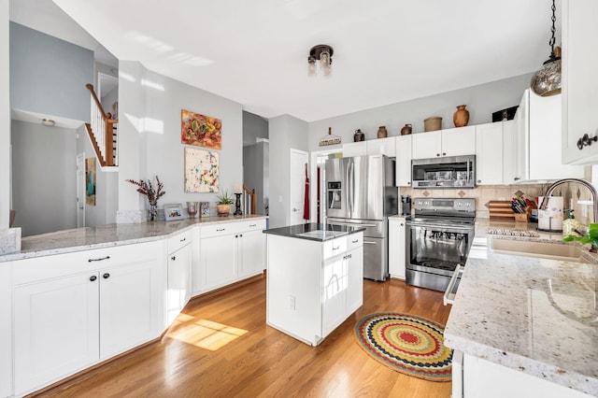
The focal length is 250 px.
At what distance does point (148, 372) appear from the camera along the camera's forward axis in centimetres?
177

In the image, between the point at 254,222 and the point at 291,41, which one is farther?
the point at 254,222

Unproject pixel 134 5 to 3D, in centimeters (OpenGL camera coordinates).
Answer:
(-134, 158, -202)

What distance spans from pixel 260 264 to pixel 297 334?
1640mm

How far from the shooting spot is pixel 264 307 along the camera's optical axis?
2.77 metres

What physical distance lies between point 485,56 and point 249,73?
2.71 meters

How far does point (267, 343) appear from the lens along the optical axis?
2.11 meters

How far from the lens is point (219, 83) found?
340cm

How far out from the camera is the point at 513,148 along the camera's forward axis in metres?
2.90

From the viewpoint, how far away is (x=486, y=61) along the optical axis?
9.29 ft

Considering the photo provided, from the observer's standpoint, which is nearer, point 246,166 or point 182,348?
point 182,348

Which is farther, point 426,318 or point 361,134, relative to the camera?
point 361,134

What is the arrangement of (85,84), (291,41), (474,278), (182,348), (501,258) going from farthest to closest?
(85,84), (291,41), (182,348), (501,258), (474,278)

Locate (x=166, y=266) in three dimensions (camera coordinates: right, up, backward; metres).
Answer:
(-1.18, -0.60, -2.22)

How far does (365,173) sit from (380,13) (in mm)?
2026

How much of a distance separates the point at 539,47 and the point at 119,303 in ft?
14.8

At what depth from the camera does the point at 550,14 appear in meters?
2.05

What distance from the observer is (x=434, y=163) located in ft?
11.3

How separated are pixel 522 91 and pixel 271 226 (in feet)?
14.0

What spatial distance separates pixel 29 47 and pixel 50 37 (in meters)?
0.31

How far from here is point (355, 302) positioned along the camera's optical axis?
8.27ft

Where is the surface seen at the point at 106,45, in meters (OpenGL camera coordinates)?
(-2.01, 1.61, -2.61)

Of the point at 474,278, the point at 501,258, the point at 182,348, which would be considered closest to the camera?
the point at 474,278
